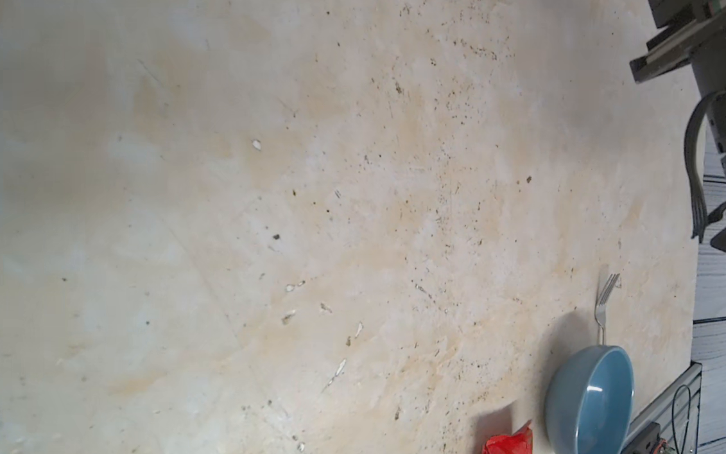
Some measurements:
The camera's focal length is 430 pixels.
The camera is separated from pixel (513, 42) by 31 centimetres.
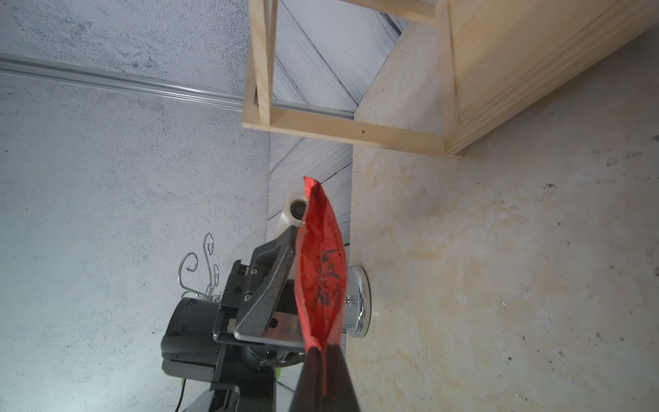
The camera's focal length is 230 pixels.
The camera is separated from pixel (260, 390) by 23 centimetres.
